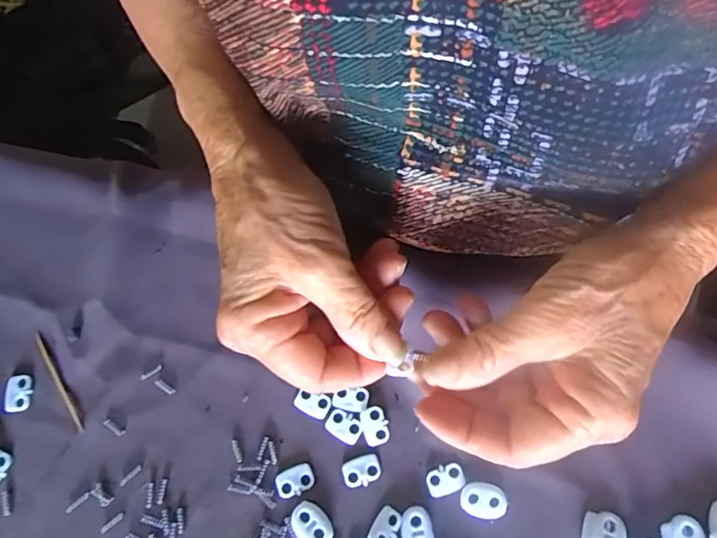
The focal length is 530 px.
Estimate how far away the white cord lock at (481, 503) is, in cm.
25.9
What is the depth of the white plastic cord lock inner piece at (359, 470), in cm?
26.5
